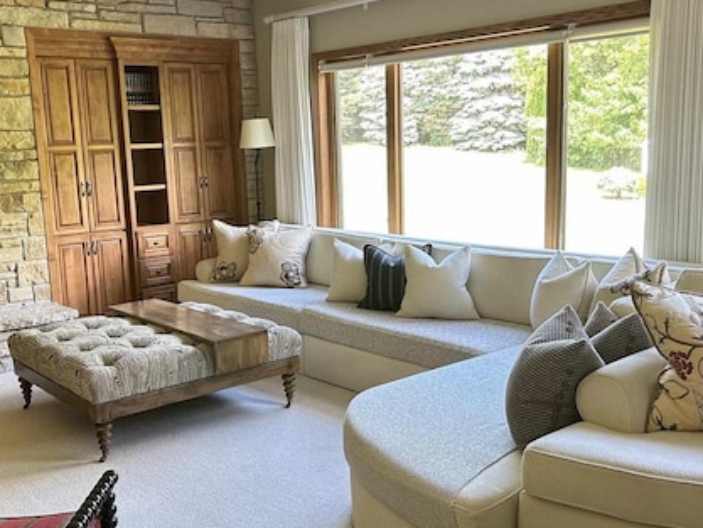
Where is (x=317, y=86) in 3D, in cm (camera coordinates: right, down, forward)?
(-28, -144, 619)

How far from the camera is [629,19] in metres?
4.19

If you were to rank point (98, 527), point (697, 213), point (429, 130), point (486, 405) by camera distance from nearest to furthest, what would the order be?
point (98, 527), point (486, 405), point (697, 213), point (429, 130)

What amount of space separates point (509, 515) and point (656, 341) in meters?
0.70

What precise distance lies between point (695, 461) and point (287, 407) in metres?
2.57

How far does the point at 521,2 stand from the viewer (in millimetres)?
4674

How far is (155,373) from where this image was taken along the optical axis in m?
3.69

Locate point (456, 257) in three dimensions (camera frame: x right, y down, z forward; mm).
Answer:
(623, -39, 4531)

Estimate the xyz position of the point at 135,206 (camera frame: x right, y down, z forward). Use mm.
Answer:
(-1769, -468, 6167)

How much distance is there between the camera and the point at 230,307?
5431mm

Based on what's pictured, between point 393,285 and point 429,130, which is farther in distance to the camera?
point 429,130

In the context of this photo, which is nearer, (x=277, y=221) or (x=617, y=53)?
(x=617, y=53)

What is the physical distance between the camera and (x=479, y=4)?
193 inches

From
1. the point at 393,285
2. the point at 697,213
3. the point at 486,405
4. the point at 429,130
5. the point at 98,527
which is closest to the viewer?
the point at 98,527

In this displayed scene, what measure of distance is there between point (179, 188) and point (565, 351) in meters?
4.52

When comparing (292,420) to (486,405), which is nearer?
(486,405)

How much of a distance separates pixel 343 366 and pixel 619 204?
6.15ft

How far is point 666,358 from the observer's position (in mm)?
2344

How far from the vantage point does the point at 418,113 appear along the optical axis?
554 centimetres

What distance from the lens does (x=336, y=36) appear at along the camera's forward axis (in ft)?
19.5

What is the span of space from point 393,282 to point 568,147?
1330mm

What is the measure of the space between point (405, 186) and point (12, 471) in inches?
133

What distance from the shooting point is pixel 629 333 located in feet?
8.76
